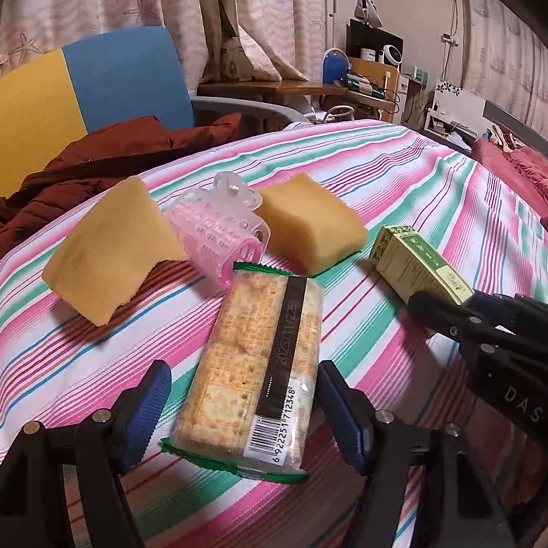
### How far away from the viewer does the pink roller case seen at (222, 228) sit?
13.8 centimeters

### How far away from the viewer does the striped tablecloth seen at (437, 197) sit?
23.3 centimeters

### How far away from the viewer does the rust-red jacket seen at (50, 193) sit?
29.2 centimeters

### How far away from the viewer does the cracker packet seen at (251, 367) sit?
10.2 centimeters

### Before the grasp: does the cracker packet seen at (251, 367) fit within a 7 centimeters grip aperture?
yes

